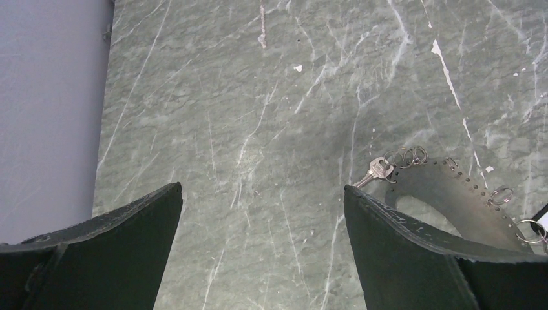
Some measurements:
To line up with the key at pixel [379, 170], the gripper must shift right.
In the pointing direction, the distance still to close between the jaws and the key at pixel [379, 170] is 11.3cm.
